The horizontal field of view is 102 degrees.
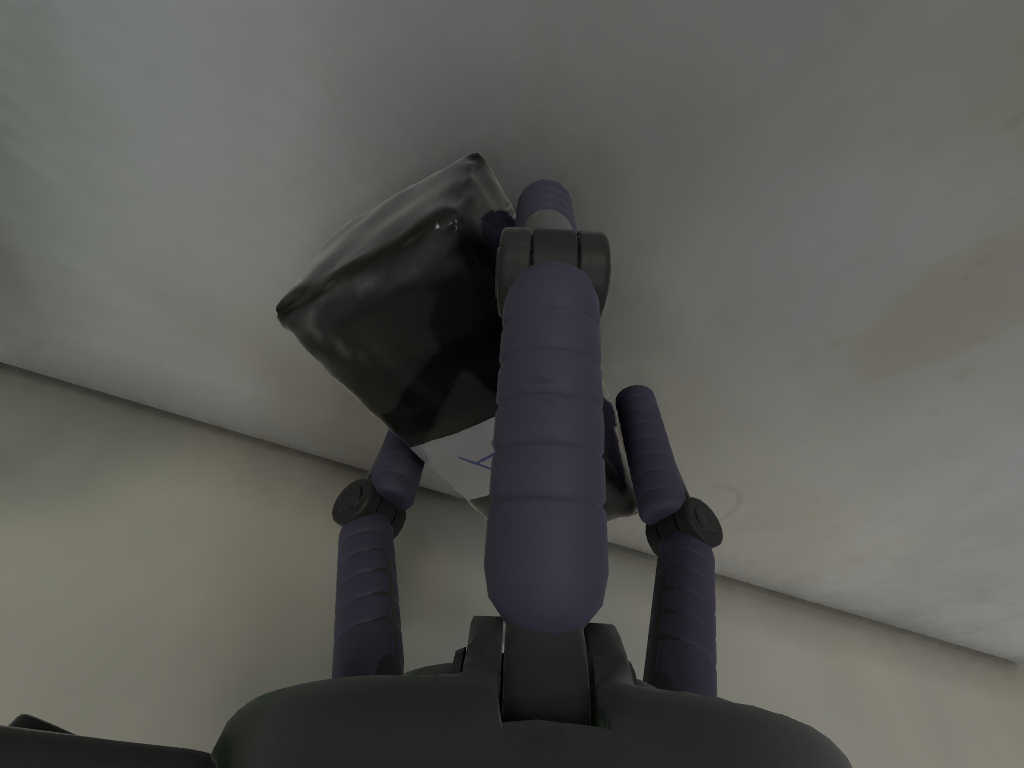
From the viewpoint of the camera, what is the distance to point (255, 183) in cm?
14.0

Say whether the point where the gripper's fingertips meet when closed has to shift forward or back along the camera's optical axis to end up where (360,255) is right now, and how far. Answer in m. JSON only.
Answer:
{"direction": "back", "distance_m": 0.049}

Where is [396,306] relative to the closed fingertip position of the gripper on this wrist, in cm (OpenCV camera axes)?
(-3.0, -0.7, -4.7)

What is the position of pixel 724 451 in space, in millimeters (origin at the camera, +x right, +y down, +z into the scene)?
(114, 36, 222)

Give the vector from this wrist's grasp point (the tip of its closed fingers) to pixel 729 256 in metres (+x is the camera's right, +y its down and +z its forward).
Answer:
(0.071, -0.037, 0.018)

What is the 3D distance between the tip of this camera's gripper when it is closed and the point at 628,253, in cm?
5.6

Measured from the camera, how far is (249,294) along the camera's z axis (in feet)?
0.557

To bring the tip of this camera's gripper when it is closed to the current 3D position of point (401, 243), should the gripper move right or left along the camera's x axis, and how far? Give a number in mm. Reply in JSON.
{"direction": "left", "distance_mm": 27}

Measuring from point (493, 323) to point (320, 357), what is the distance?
4.1 cm

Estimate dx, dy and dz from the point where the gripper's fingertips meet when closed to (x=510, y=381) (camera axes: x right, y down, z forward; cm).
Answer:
(-0.7, 0.8, -8.0)

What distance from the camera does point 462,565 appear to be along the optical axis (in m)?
0.244

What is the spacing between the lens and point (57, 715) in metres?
0.145

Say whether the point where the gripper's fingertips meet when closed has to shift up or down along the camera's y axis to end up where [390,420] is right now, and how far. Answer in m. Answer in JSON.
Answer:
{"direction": "down", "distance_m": 0.018}

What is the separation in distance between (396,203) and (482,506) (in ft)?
0.299

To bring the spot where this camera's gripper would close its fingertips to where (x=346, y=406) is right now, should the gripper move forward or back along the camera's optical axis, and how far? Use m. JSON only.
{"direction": "forward", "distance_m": 0.083}

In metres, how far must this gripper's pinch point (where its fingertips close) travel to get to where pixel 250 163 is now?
0.112

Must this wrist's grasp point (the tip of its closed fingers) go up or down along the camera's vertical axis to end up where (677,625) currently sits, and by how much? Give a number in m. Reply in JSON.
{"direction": "down", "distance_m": 0.059}

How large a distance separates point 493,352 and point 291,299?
44 mm

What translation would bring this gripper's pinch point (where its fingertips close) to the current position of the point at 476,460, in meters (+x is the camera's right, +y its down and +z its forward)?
(-0.016, 0.029, -0.015)

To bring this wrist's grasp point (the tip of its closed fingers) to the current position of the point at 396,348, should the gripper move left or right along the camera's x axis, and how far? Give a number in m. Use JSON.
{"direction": "left", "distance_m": 0.032}
